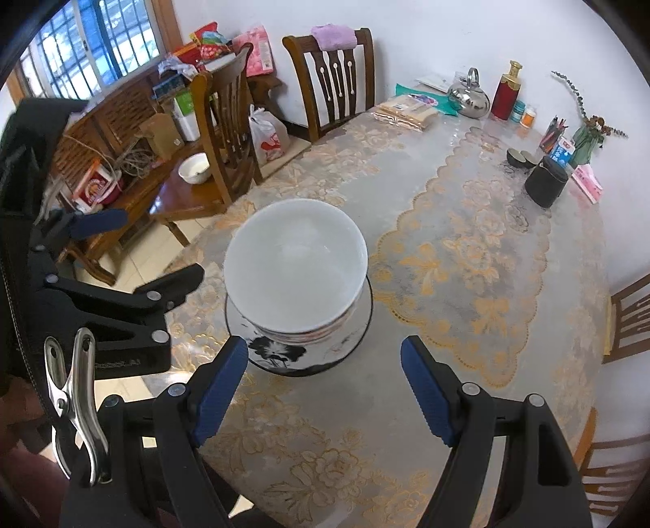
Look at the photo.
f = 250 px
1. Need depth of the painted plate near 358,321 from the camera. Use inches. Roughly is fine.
Approximately 11 in.
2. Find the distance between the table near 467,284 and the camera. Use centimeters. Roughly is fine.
Approximately 34 cm.
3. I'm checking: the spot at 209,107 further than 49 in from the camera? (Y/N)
N.
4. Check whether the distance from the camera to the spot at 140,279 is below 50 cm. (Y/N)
N.
